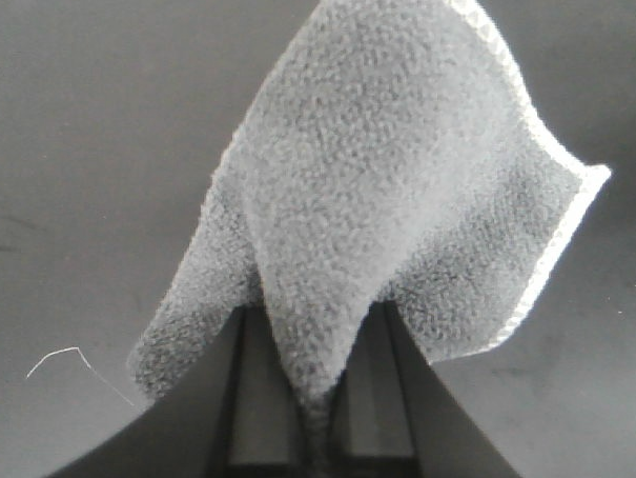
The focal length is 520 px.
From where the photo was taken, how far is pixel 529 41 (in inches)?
16.13

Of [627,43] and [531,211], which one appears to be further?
[627,43]

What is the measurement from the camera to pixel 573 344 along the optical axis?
0.359 meters

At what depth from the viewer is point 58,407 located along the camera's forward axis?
0.343 metres

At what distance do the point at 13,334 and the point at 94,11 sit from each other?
25.4 cm

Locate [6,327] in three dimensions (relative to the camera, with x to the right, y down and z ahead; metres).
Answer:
(-0.209, 0.060, 0.353)

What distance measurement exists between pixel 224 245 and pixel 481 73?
0.067 meters

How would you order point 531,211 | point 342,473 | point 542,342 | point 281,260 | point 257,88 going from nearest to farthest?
1. point 342,473
2. point 281,260
3. point 531,211
4. point 542,342
5. point 257,88

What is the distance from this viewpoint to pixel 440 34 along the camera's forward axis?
0.320ft

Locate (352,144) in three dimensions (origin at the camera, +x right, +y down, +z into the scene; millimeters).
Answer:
(7, -18, 100)

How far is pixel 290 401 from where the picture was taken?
84mm

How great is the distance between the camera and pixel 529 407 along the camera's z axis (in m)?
0.350

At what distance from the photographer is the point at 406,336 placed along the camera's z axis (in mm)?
97

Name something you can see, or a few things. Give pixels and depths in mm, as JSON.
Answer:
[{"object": "gray cloth", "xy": [409, 195], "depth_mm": 104}]

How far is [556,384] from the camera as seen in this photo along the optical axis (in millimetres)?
353

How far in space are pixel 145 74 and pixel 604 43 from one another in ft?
1.190

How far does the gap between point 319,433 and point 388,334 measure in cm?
2.1

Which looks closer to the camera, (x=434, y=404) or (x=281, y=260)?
(x=434, y=404)
